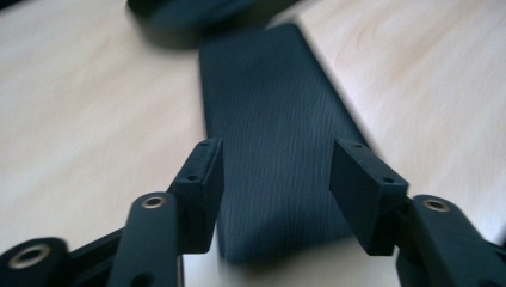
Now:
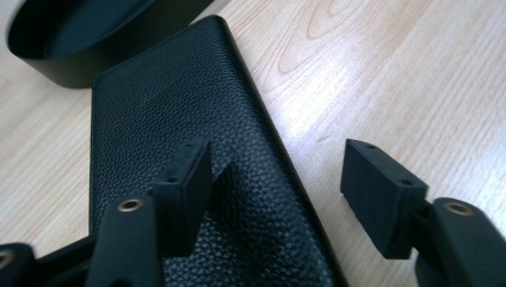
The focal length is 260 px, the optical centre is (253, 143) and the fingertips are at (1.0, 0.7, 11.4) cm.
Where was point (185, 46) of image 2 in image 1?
[272, 38]
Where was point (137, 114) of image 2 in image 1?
[232, 76]
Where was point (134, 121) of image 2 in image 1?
[230, 81]
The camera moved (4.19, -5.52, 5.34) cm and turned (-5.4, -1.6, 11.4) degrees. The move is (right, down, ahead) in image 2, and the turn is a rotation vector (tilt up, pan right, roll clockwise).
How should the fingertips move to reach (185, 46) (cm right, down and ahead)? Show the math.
Same point in image 1: (272, 38)
Lens distortion: small
Corrected for the turn = (272, 38) rotated by (5.4, 1.6, -11.4) degrees = (256, 6)
Shift in x = 256 − 185 = 71 px
Pixels from centre = 256 − 253 = 3 px
Depth = (focal length × move right − pixels from centre × move ahead) / shift = (260 × 4.19 − 3 × 5.34) / 71 = (1089.4 − 16.02) / 71 = 1073.38 / 71 = 15.1 cm
Right of the camera = (x − centre x) × depth / focal length = (185 − 253) × 15.1 / 260 = -3.9 cm
Down from the camera = (y − centre y) × depth / focal length = (46 − 143) × 15.1 / 260 = -5.6 cm
From the fingertips = (right, down, depth) − fingertips = (-3.9, -5.6, 15.1) − (1.0, 0.7, 11.4) = (-4.9, -6.3, 3.7) cm
Between the fingers? no
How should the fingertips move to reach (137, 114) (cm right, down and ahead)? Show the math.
Same point in image 1: (232, 76)
Lens distortion: small
Corrected for the turn = (232, 76) rotated by (5.4, 1.6, -11.4) degrees = (223, 54)
Shift in x = 223 − 137 = 86 px
Pixels from centre = 223 − 253 = -30 px
Depth = (focal length × move right − pixels from centre × move ahead) / shift = (260 × 4.19 − (-30) × 5.34) / 86 = (1089.4 − (-160.2)) / 86 = 1249.6 / 86 = 14.5 cm
Right of the camera = (x − centre x) × depth / focal length = (137 − 253) × 14.5 / 260 = -6.5 cm
Down from the camera = (y − centre y) × depth / focal length = (114 − 143) × 14.5 / 260 = -1.6 cm
From the fingertips = (right, down, depth) − fingertips = (-6.5, -1.6, 14.5) − (1.0, 0.7, 11.4) = (-7.5, -2.3, 3.1) cm
Between the fingers? no
